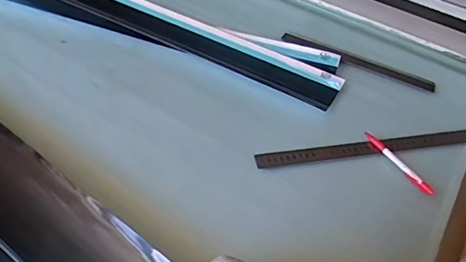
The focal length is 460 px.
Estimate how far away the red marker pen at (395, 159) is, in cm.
69.5
